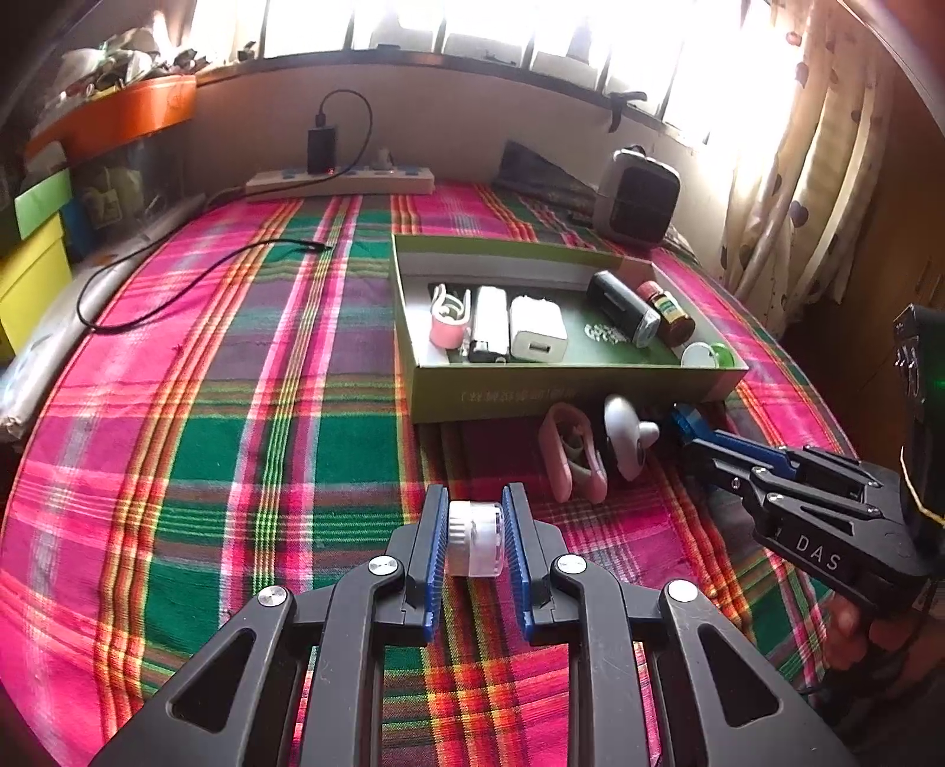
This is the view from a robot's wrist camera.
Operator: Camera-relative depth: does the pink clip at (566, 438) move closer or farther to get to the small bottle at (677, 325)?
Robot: farther
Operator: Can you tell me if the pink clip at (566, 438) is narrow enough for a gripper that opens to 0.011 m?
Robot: no
